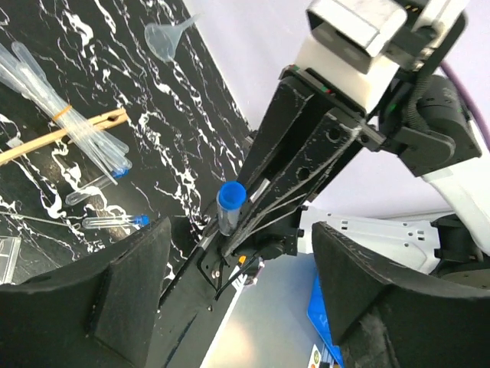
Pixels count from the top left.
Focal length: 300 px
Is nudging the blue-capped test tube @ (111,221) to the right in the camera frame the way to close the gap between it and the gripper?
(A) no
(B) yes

(B)

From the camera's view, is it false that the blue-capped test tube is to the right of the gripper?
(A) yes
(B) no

(A)

